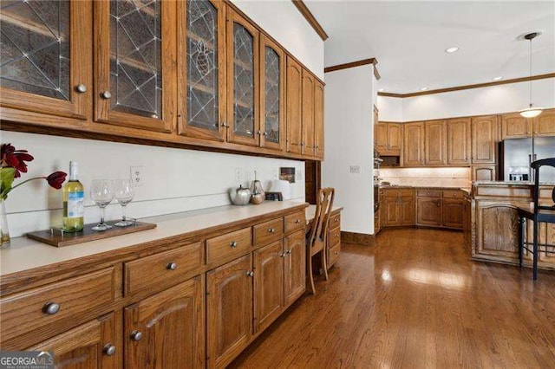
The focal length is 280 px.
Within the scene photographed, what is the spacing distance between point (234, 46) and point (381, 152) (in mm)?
5113

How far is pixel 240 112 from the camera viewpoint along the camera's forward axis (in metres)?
2.09

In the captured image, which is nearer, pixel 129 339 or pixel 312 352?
pixel 129 339

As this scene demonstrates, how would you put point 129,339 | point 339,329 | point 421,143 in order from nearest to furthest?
1. point 129,339
2. point 339,329
3. point 421,143

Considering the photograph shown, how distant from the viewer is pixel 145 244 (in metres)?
1.06

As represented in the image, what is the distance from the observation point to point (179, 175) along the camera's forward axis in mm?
1933

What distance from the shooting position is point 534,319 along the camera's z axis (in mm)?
2197

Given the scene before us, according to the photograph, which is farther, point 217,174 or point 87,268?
point 217,174

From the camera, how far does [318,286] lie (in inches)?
113

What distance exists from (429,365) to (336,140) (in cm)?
361

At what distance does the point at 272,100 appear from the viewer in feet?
8.28

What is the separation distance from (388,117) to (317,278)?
15.8 ft

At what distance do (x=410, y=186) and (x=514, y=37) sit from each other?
3031 mm

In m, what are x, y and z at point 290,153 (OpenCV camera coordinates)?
(0.14, -0.32, 2.83)

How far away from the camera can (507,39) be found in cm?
392

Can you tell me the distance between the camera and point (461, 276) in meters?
3.12

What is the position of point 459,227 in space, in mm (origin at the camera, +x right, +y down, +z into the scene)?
(3663, 865, 5562)

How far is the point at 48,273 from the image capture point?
781 mm

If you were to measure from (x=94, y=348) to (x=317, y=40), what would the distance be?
3.80m

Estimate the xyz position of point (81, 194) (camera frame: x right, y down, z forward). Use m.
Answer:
(-0.83, 0.04, 1.17)

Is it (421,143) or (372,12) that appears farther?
(421,143)

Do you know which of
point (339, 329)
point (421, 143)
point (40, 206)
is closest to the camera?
point (40, 206)

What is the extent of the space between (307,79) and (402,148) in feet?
13.7
